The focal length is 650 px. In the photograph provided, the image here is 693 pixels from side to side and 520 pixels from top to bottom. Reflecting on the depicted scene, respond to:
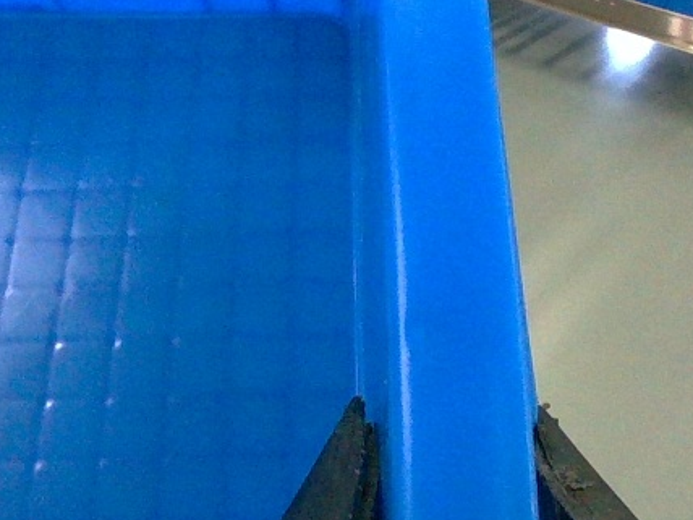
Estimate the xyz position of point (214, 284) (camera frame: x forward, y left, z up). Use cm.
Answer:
(24.0, 4.8, -0.9)

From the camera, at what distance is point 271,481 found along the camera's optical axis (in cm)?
21.4

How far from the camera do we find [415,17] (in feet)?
0.298

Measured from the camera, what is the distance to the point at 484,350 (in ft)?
0.249

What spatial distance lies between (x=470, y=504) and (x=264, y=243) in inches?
7.26

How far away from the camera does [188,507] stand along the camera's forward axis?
0.212 m

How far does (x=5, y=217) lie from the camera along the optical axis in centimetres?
25.4

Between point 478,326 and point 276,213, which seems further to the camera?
point 276,213

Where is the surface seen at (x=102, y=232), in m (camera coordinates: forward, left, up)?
(0.250, 0.091, 0.010)

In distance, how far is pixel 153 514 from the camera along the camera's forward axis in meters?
0.211

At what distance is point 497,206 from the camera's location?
80mm

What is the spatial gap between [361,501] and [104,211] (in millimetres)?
209

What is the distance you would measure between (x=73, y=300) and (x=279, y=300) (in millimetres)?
74

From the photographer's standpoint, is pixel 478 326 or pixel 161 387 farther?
pixel 161 387

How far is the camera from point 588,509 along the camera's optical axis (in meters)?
0.068

